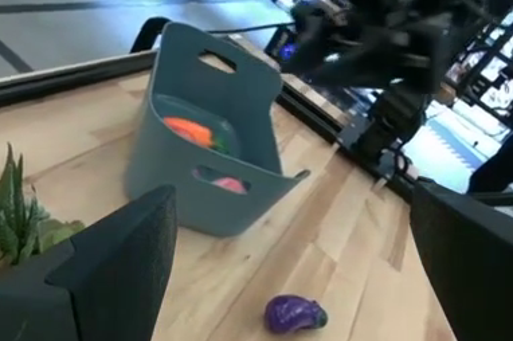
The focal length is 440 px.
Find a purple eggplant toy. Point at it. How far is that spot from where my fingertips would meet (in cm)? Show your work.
Where the fingertips would meet: at (291, 201), depth ~ 11.0 cm
Purple eggplant toy: at (293, 313), depth ~ 42.2 cm
Ahead = object depth - fingertip depth = 42.2 - 11.0 = 31.2 cm
Right of the fingertips ~ 3.1 cm
Down from the fingertips ~ 16.4 cm
Straight-line distance = sqrt(ahead**2 + right**2 + down**2) = sqrt(31.2**2 + 3.1**2 + 16.4**2) = 35.4 cm
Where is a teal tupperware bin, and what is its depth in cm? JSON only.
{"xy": [218, 98], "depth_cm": 66.6}
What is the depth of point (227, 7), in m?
4.207
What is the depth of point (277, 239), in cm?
54.1
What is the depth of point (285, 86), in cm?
91.4
